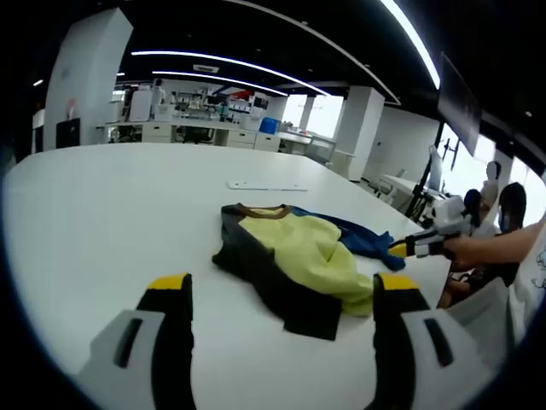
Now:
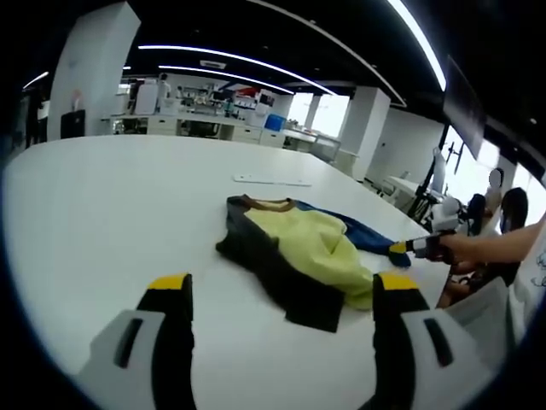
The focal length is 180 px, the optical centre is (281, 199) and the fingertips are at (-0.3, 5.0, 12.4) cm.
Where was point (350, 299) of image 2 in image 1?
[347, 306]
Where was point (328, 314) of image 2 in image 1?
[326, 323]
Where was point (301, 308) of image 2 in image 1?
[299, 318]
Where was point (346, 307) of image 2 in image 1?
[344, 314]
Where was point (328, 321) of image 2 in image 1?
[327, 330]
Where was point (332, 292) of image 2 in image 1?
[329, 300]
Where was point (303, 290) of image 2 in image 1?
[300, 300]
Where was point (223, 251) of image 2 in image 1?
[220, 263]
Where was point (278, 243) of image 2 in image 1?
[274, 254]
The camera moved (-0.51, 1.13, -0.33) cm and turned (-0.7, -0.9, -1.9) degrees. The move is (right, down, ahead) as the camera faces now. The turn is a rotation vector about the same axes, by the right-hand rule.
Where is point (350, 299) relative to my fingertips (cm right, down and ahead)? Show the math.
Match in image 1: (347, 306)
Lens distortion: too large to triangulate
Depth ≈ 22.7 cm
Right of the camera ≈ 10.4 cm
Down from the camera ≈ 15.0 cm
From the fingertips = (right, down, depth) - fingertips = (10.4, 15.0, 22.7) - (-0.3, 5.0, 12.4) = (10.7, 10.0, 10.3) cm
Is that point where the fingertips would close? no
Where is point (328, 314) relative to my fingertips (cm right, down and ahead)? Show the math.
Match in image 1: (326, 323)
Lens distortion: too large to triangulate
Depth ≈ 20.7 cm
Right of the camera ≈ 6.6 cm
Down from the camera ≈ 15.8 cm
From the fingertips = (right, down, depth) - fingertips = (6.6, 15.8, 20.7) - (-0.3, 5.0, 12.4) = (6.9, 10.8, 8.3) cm
Is that point where the fingertips would close? no
